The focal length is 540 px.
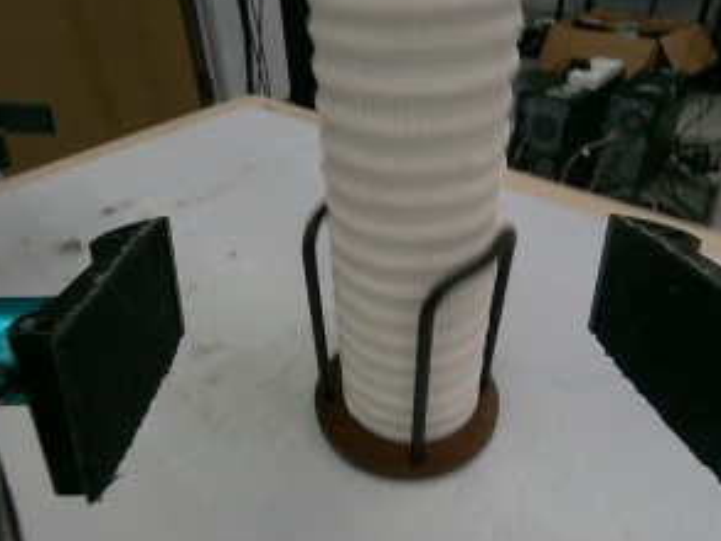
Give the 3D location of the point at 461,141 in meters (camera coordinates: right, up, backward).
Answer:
(0.035, 0.046, -0.190)

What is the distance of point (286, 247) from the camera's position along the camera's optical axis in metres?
0.465

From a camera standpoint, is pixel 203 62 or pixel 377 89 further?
pixel 203 62

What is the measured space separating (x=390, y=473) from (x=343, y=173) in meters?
0.158

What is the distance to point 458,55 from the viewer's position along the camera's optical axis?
17.1 cm

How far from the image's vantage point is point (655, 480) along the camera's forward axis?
10.84 inches

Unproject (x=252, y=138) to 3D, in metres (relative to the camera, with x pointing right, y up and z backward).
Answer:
(-0.136, 0.165, -0.668)

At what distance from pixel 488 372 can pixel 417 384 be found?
0.080 metres

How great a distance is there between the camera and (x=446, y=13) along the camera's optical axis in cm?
16.2

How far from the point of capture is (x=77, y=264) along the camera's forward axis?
457mm

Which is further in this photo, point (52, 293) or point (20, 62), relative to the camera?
point (20, 62)

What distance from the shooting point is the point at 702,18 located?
255.3 centimetres

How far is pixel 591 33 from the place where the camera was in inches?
93.50

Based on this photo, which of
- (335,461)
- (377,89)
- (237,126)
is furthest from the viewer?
(237,126)

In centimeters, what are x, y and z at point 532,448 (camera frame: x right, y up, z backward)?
(9.4, -9.7, -29.4)

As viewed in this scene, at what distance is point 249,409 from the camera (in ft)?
1.055

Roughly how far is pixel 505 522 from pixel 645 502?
0.071 meters

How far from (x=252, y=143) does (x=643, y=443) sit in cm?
52.4

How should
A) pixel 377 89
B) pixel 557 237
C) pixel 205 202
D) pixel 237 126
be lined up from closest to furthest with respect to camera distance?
1. pixel 377 89
2. pixel 557 237
3. pixel 205 202
4. pixel 237 126

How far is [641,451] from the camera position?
290 millimetres

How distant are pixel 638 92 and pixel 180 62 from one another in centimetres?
159.5

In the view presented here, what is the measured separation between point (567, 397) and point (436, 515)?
4.44 inches

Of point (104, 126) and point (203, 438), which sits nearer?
point (203, 438)
